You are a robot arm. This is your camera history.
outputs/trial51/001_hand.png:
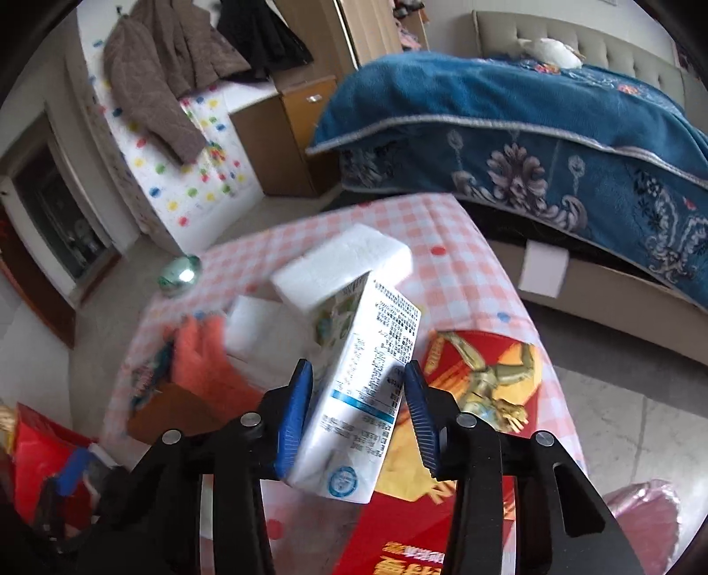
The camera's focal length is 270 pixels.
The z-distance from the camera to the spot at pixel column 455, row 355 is 6.3 in.
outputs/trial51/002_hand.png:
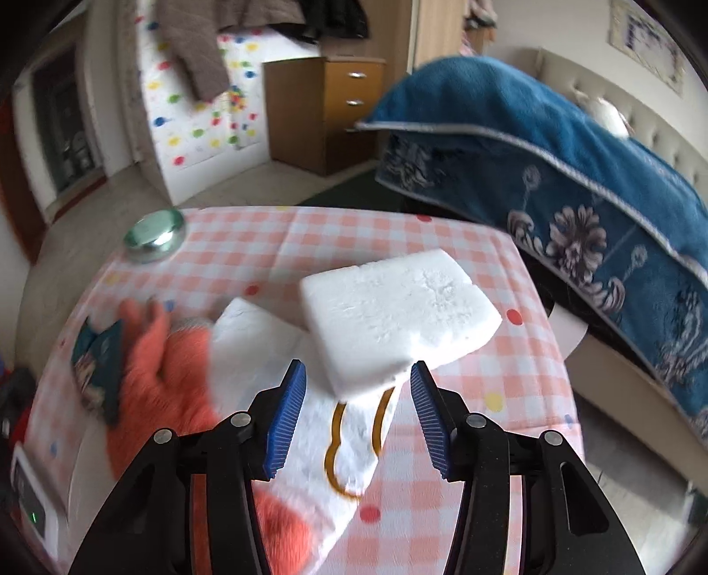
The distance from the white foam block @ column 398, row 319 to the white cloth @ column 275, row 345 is 2.8 in.
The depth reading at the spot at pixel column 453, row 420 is 3.1 in.
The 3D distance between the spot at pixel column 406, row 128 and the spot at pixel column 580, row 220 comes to 9.9 in.
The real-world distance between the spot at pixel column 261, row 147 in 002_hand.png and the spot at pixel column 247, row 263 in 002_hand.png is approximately 54.6 in.
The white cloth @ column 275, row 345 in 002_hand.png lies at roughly 5.9 in from the camera.
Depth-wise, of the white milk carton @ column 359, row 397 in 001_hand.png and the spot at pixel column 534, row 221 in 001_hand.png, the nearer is the white milk carton @ column 359, row 397 in 001_hand.png.
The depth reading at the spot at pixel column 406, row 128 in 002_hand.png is 11.0 in.
